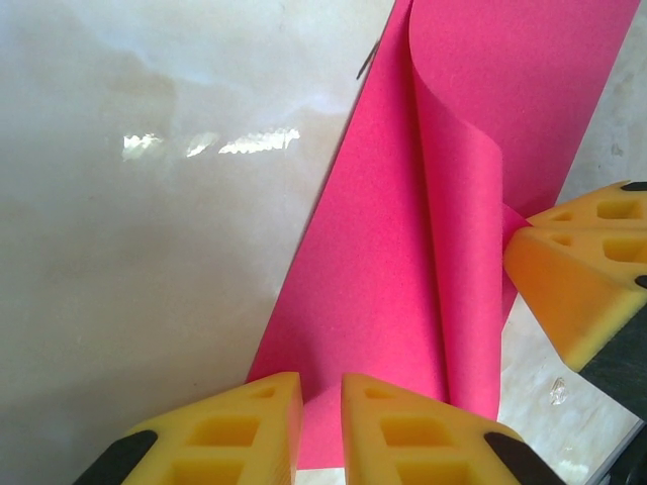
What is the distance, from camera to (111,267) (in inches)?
2.56

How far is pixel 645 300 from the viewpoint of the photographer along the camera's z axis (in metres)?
0.084

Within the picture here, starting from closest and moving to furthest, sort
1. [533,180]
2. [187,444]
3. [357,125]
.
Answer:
1. [187,444]
2. [357,125]
3. [533,180]

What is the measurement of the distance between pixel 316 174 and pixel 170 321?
41mm

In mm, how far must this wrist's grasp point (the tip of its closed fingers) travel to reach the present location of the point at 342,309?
20

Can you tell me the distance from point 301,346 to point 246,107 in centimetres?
5.3

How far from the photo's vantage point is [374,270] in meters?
0.099

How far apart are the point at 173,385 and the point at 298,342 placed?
0.093 feet

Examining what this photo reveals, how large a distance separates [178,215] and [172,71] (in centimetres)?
2.4

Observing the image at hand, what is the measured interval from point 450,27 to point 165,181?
8.0 centimetres

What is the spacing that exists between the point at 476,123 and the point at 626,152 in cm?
11.4

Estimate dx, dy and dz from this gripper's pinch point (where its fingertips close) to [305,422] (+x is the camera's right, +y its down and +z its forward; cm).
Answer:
(-0.4, 0.9, 0.4)

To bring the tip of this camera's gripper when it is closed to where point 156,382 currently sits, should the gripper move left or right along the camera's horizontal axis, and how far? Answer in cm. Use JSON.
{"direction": "left", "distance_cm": 3.1}

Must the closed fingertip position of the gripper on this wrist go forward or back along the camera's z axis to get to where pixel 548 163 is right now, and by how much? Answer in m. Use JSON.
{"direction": "forward", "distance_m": 0.047}

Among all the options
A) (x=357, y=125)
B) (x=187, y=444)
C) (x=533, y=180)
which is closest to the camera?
(x=187, y=444)

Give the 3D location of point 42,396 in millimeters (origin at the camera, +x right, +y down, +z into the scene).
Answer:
(-44, 24, 63)

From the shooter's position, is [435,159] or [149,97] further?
[435,159]

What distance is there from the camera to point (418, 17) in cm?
9.1

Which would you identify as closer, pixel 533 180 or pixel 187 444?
pixel 187 444

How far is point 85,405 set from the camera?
6.7 cm

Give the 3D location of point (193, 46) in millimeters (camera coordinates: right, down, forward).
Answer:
(-20, -33, 65)

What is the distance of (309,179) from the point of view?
0.274ft

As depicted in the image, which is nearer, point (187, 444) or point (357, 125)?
point (187, 444)

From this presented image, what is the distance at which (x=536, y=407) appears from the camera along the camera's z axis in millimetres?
181

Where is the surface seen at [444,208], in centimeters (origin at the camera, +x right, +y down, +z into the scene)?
(3.0, -0.9, 9.4)

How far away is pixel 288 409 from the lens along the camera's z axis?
0.245 ft

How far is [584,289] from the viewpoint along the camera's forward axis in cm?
9.3
